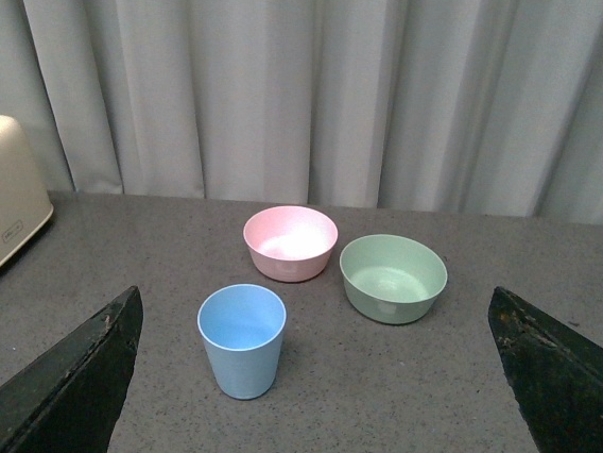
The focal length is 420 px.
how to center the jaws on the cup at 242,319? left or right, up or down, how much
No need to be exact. Left: 4 centimeters, then down: 23 centimeters
